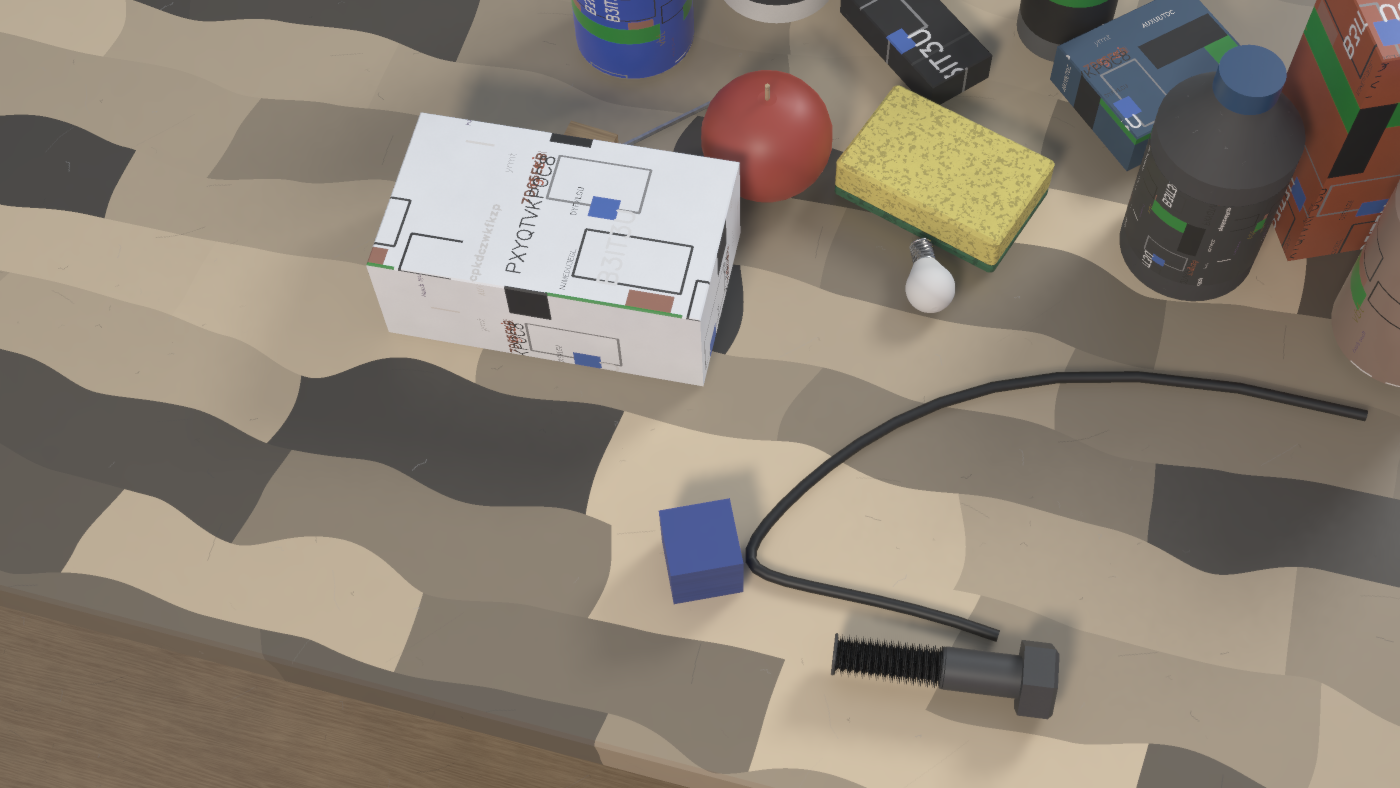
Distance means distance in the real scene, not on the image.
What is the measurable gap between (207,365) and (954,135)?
401 millimetres

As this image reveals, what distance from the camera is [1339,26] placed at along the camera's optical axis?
0.822 metres

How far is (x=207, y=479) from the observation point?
0.881 metres

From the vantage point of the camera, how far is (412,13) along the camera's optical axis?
102.2 centimetres

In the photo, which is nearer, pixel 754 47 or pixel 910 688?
pixel 910 688

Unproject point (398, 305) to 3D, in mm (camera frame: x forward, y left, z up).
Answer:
(892, 149, 44)

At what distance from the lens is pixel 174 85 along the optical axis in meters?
1.001

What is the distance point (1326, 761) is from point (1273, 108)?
295mm

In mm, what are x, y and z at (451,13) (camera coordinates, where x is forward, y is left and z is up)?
(1021, 141, 216)

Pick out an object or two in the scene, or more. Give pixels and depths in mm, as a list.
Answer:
- cube [702,551]: 820 mm

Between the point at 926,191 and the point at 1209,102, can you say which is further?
the point at 926,191

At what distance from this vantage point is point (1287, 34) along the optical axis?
3.276 feet

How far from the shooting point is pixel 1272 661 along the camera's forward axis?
82.2cm

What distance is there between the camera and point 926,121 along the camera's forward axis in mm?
941

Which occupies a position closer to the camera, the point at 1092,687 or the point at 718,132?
the point at 1092,687

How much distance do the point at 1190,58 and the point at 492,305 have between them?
0.394m

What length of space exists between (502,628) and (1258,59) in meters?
0.433

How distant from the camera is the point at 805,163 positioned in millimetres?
911
